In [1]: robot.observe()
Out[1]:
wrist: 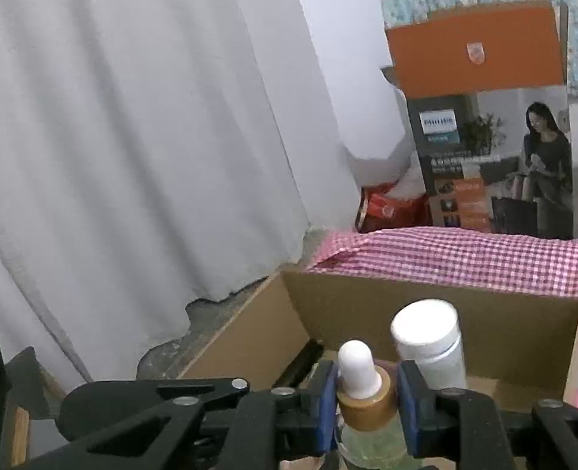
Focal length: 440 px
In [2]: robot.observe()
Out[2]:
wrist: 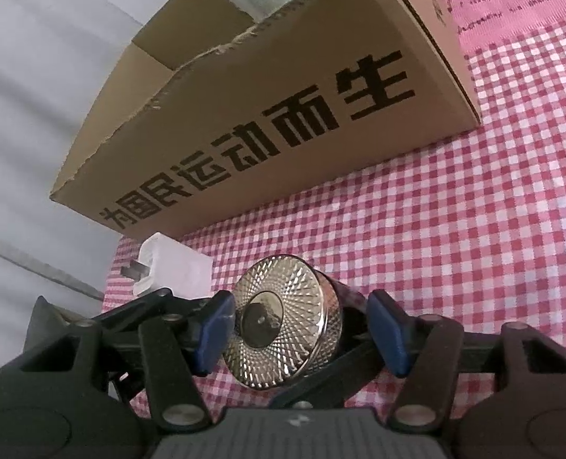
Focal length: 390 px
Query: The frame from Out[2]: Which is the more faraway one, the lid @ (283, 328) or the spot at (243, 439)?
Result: the lid @ (283, 328)
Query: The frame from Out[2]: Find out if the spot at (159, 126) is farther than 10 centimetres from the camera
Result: yes
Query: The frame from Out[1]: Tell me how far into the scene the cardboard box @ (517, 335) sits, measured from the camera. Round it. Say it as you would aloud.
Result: thirty-four centimetres
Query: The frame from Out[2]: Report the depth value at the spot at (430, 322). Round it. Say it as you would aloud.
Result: ten centimetres
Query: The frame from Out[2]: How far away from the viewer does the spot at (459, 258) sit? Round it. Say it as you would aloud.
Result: sixteen centimetres
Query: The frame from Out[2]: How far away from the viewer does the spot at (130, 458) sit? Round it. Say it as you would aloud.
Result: five centimetres
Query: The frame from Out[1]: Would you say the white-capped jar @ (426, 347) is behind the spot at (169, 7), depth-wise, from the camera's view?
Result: no
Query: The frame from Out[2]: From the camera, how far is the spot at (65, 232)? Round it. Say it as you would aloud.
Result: one hundred eighteen centimetres
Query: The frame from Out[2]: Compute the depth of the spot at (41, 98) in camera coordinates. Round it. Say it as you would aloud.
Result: one hundred fourteen centimetres
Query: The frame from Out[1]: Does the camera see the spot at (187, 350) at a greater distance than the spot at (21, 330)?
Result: yes
